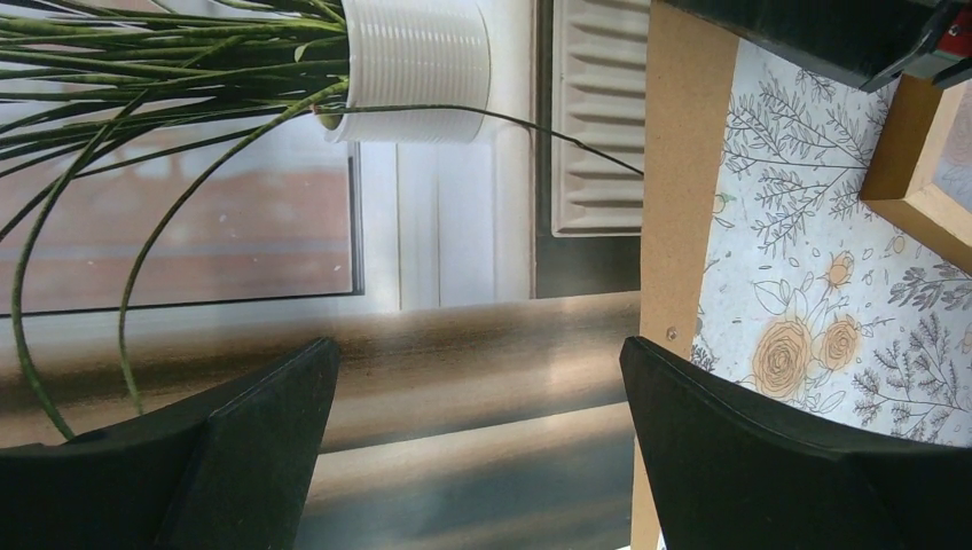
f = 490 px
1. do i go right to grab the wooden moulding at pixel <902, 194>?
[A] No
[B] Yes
[B] Yes
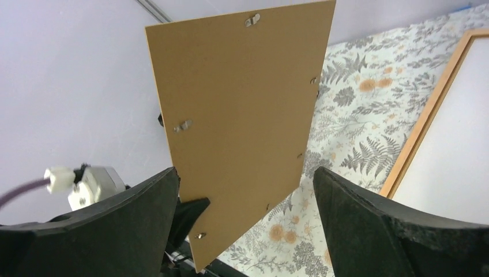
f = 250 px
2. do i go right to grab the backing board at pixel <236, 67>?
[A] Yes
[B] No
[B] No
